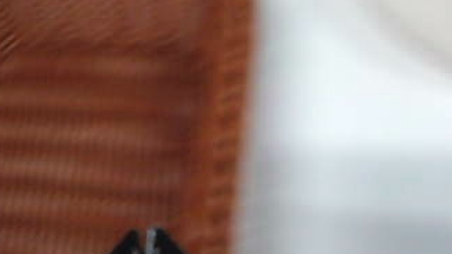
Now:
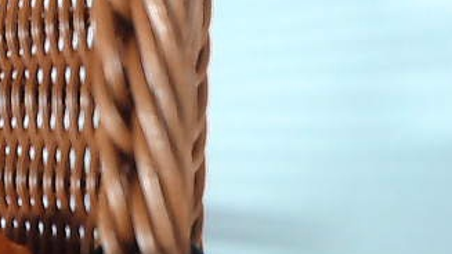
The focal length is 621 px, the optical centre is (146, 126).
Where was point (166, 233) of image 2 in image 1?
moved
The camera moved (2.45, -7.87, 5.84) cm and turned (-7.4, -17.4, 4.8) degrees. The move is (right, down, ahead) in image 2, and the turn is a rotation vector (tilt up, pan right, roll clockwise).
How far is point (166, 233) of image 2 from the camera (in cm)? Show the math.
Same point in image 1: it moved, so can't triangulate
Depth ≈ 9.5 cm
